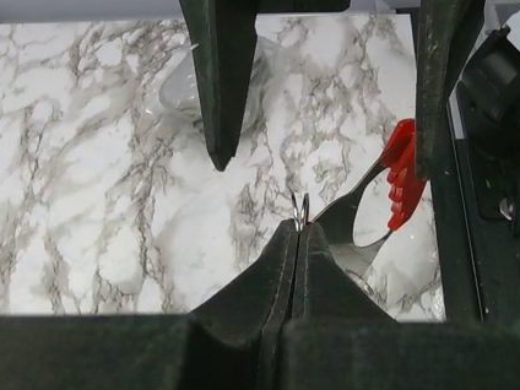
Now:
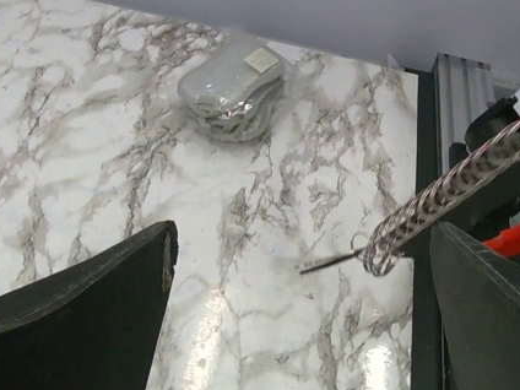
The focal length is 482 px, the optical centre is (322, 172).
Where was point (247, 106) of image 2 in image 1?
hidden
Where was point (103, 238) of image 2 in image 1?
[121, 267]
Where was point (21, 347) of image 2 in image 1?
on the gripper
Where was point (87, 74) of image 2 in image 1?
[74, 102]
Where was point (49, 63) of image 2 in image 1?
[36, 100]
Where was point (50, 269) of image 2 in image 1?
[78, 308]
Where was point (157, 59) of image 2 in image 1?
[138, 68]
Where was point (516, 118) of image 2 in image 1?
[513, 50]
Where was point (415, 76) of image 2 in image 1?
[407, 16]
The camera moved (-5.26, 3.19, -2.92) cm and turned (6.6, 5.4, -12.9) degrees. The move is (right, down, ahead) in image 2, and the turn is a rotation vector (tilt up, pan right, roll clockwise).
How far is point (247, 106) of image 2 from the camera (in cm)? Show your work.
Same point in image 1: hidden, so can't triangulate
Depth ≈ 59.1 cm
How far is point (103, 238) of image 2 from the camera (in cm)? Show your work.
Same point in image 1: (121, 267)
Lens distortion: small
Without the rotation = (121, 267) rotated by (-6.6, -5.4, 12.9) degrees = (35, 275)
Shift in x = 35 − 103 = -68 px
Pixels from centre = 35 − 322 = -287 px
Depth = (focal length × move right − pixels from centre × move ahead) ÷ shift = (482 × (-5.26) − (-287) × (-2.92)) ÷ (-68) = (-2535.32 − 838.04) ÷ (-68) = -3373.36 ÷ (-68) = 49.6 cm
